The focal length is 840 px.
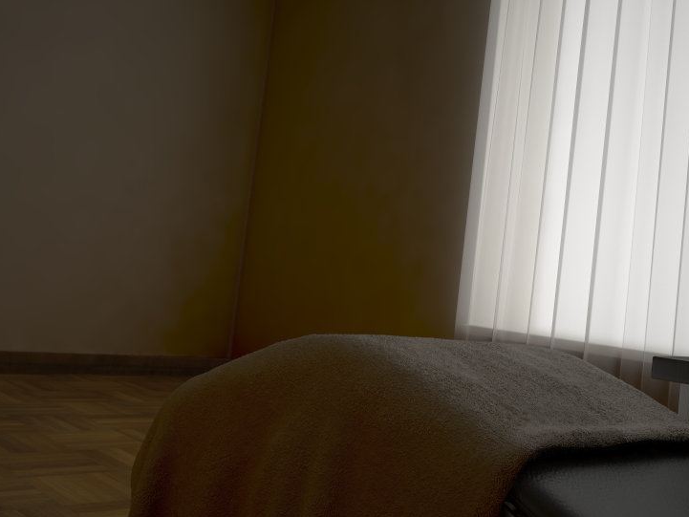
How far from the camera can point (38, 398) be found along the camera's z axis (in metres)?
3.38

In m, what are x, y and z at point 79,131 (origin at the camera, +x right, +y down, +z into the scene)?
(-1.30, -0.63, 4.12)

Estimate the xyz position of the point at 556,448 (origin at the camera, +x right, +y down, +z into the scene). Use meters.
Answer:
(0.27, 0.24, 1.11)

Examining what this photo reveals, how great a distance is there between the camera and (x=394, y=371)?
1.20m

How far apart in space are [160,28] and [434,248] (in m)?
1.91

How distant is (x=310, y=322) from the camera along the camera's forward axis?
4308mm

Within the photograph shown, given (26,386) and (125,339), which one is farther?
(125,339)

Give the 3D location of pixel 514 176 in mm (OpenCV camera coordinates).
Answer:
(675, -326, 3333)

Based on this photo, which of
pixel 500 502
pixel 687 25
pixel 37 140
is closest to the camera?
pixel 500 502

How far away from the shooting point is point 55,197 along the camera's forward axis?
407cm

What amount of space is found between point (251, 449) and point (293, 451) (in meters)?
0.13

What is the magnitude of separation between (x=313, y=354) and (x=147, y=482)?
0.46m

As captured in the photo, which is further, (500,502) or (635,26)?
(635,26)

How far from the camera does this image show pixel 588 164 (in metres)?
3.10

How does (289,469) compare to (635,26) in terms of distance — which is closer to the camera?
(289,469)

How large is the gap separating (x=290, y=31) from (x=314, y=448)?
3808mm

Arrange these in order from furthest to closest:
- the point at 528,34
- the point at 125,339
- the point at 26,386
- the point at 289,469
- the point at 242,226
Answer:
the point at 242,226 → the point at 125,339 → the point at 26,386 → the point at 528,34 → the point at 289,469

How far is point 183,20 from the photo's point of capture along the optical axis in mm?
4464

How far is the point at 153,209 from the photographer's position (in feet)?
14.5

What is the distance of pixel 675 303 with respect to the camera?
282cm

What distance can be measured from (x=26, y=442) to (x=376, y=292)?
181 cm

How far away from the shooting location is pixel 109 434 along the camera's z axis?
2.87 meters

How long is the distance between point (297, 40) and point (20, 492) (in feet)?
10.4
